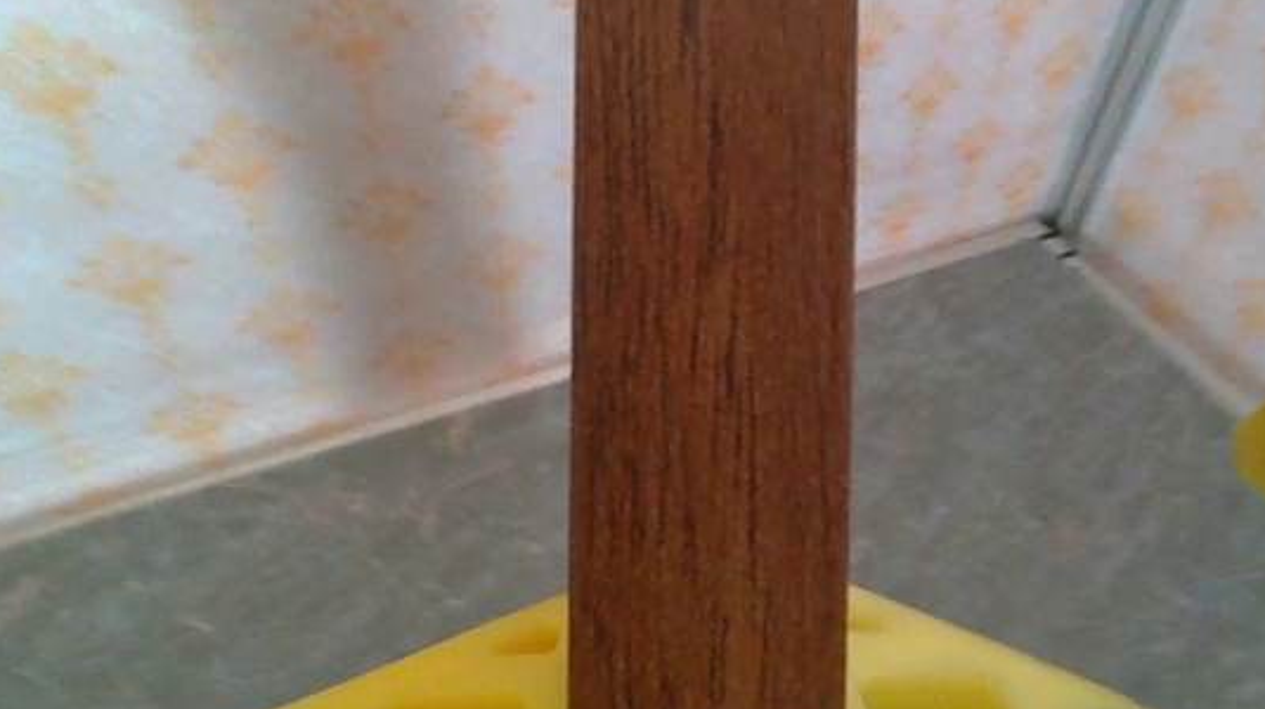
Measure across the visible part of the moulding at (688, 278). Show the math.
Physical span ≈ 1.6 cm
Opposite edges: (572, 277), (851, 280)
Span in the image = sqrt((851 - 572)^2 + (280 - 277)^2) = 279 px
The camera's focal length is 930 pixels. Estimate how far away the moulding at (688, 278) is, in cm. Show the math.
Depth = focal length * physical span / span in the image = 930 * 1.6 / 279 = 5.3 cm
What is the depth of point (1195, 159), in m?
0.797
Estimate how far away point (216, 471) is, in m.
0.614
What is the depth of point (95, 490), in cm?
59.0
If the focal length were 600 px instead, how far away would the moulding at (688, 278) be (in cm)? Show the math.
Depth = focal length * physical span / span in the image = 600 * 1.6 / 279 = 3.4 cm
